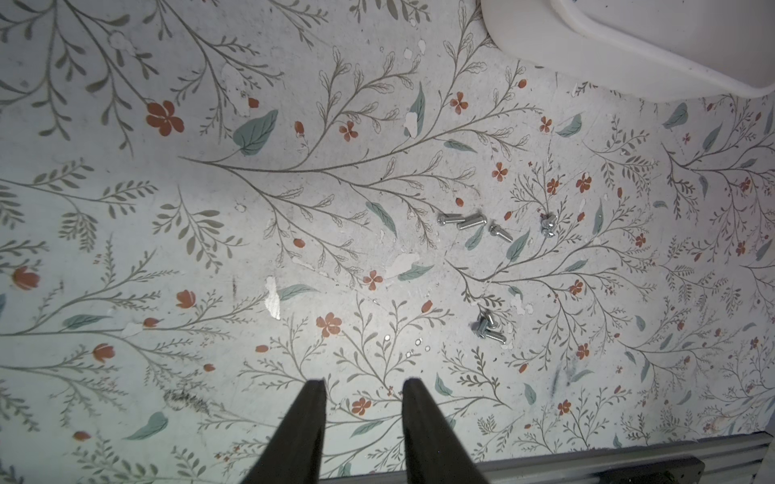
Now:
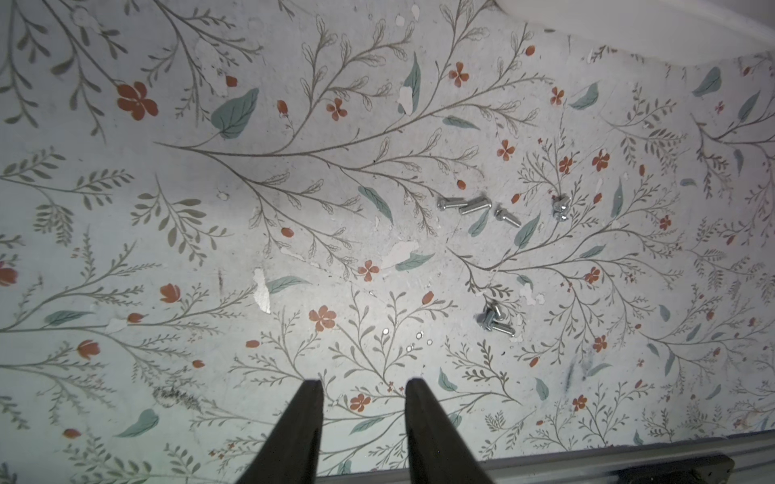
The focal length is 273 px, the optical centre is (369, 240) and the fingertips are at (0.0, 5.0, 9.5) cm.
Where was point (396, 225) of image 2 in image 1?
[399, 238]
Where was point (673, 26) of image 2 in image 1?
[645, 71]
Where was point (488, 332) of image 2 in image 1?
[481, 340]
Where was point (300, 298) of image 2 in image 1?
[309, 305]
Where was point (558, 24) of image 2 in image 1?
[547, 62]
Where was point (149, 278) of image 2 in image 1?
[166, 285]
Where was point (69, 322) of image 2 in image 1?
[86, 326]
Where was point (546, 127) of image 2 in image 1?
[536, 152]
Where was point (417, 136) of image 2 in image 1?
[420, 157]
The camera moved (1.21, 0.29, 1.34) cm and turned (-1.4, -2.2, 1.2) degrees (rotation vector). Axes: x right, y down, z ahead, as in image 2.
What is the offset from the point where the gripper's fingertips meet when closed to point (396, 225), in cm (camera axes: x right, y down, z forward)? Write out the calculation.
Same point in image 1: (399, 238)
Lens distortion: small
Without the rotation = (399, 238) rotated by (1.4, 2.2, -1.2) degrees = (410, 231)
Parallax in x = 410 - 396 = 14 px
Pixels from centre = 410 - 369 = 41 px
Depth = (focal length * move right - pixels from centre * move ahead) / parallax = (273 * 1.21 - 41 * 1.34) / 14 = (330.33 - 54.94) / 14 = 275.39 / 14 = 19.7 cm
Right of the camera = (x - centre x) * depth / focal length = (396 - 369) * 19.7 / 273 = 1.9 cm
Down from the camera = (y - centre y) * depth / focal length = (225 - 240) * 19.7 / 273 = -1.1 cm
From the fingertips = (right, down, depth) - fingertips = (1.9, -1.1, 19.7) - (0.0, 5.0, 9.5) = (1.9, -6.1, 10.2) cm
Would the fingertips close on that exact spot? no
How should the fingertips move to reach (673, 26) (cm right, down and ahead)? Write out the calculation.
Same point in image 1: (645, 71)
Lens distortion: small
Without the rotation = (645, 71) rotated by (1.4, 2.2, -1.2) degrees = (668, 48)
Parallax in y = 48 - 26 = 22 px
Pixels from centre = 48 - 240 = -192 px
Depth = (focal length * move down - pixels from centre * move ahead) / parallax = (273 * 0.29 - (-192) * 1.34) / 22 = (79.17 - (-257.28)) / 22 = 336.45 / 22 = 15.3 cm
Right of the camera ≈ 17.1 cm
Down from the camera ≈ -11.3 cm
From the fingertips = (right, down, depth) - fingertips = (17.1, -11.3, 15.3) - (0.0, 5.0, 9.5) = (17.1, -16.3, 5.8) cm
Would the fingertips close on that exact spot? no
